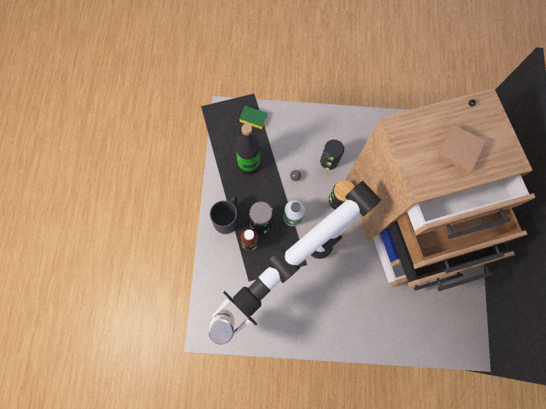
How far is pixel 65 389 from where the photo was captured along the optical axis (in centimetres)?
207.3

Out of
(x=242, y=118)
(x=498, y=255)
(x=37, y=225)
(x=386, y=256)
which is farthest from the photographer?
(x=37, y=225)

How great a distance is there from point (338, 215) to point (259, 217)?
289 mm

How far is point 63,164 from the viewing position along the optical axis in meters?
2.37

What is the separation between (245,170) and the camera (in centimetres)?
155.1

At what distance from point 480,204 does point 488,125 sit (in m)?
0.20

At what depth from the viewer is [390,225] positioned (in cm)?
133.2

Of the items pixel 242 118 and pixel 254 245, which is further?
pixel 242 118

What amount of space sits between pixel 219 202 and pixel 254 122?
349 mm

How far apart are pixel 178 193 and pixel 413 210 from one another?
1466 mm

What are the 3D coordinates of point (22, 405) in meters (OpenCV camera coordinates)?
(-1.133, 0.911, 2.049)

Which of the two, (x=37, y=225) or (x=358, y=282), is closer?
(x=358, y=282)

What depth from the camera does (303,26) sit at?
2.64 metres

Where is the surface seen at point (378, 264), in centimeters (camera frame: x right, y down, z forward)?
(35.4, 20.3, 152.1)

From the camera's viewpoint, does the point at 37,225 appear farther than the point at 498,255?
Yes

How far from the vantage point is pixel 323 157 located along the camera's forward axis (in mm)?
1541

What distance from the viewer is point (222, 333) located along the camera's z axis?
3.871ft

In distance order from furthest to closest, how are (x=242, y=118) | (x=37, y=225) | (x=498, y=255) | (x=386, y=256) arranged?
(x=37, y=225)
(x=242, y=118)
(x=386, y=256)
(x=498, y=255)

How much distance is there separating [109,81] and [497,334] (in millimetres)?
2221

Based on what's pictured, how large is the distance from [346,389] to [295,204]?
1.13m

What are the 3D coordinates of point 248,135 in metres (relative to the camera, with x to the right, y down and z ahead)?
(-0.073, -0.202, 1.324)

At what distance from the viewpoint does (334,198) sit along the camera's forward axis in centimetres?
147.7

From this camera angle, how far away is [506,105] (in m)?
1.45
